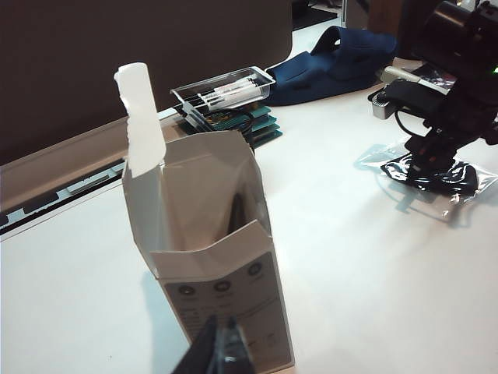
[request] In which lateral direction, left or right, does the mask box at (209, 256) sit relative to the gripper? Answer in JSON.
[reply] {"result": "left"}
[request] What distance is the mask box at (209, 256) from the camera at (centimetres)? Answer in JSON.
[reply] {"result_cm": 20.5}
